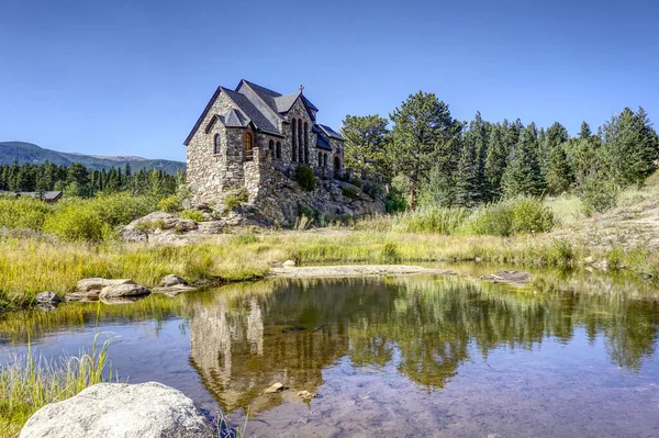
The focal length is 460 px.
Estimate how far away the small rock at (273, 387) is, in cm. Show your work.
Edges: (264, 393), (283, 384)
True span ≈ 24.6 cm
Span in pixels = √((283 − 264)² + (393 − 384)²) = 21 px
Depth = focal length × true span / span in pixels = 460 × 24.6 / 21 = 538.9 cm
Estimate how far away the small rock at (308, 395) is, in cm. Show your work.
Edges: (297, 392), (316, 397)
True span ≈ 22.9 cm
Span in pixels = √((316 − 297)² + (397 − 392)²) = 20 px
Depth = focal length × true span / span in pixels = 460 × 22.9 / 20 = 526.7 cm
